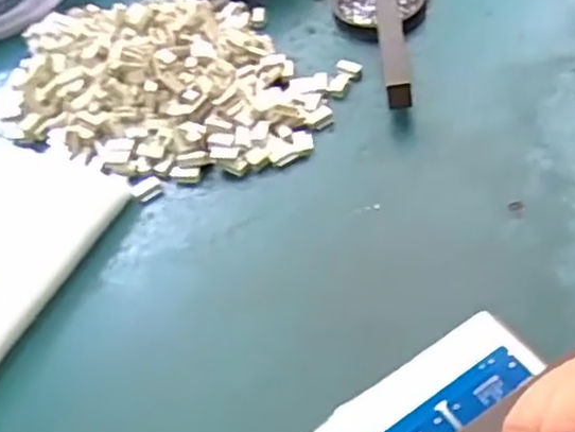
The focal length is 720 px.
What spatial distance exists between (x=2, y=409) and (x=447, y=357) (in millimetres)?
214

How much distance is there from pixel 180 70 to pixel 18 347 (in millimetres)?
193

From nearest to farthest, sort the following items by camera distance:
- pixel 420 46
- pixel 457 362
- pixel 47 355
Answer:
pixel 457 362, pixel 47 355, pixel 420 46

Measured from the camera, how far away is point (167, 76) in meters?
0.470

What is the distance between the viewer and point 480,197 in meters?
0.387

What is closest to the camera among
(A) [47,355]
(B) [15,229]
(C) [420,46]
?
(A) [47,355]

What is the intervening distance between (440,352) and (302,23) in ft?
0.950

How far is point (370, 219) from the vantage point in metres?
0.399

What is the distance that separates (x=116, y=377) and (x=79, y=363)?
0.072 feet

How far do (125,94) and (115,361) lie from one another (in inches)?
6.92

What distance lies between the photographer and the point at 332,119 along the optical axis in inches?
17.71

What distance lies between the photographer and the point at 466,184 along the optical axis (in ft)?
1.290

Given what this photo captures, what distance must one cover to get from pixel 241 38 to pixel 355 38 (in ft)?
0.255

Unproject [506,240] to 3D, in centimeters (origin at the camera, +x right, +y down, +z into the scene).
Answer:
(11.9, 1.3, 37.6)

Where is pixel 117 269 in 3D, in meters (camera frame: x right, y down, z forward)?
(-0.092, 0.029, 0.412)

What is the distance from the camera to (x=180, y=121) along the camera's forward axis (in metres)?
0.450

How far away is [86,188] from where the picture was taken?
43.8 cm

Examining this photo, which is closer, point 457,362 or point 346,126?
point 457,362

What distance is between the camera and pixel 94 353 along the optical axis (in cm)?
38.0

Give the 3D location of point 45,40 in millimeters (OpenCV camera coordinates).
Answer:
(-164, -121, 523)

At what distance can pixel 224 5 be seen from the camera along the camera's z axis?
530 millimetres

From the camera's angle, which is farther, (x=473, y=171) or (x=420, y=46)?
(x=420, y=46)

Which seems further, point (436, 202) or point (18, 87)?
point (18, 87)
